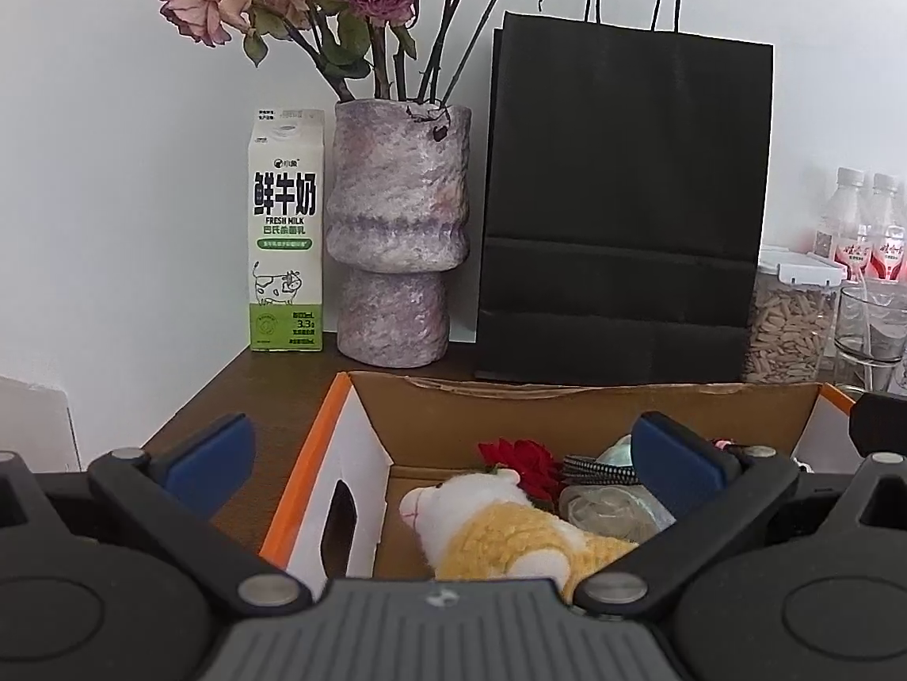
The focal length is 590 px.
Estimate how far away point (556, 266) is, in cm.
52.1
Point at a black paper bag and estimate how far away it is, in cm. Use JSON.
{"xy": [627, 143], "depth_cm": 50.1}
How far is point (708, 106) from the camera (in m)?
0.481
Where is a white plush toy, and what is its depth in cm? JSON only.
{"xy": [478, 529], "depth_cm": 21.8}
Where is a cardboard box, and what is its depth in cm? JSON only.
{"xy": [385, 436], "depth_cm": 36.3}
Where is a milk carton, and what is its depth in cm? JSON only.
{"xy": [288, 139], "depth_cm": 53.9}
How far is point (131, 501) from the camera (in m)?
0.076
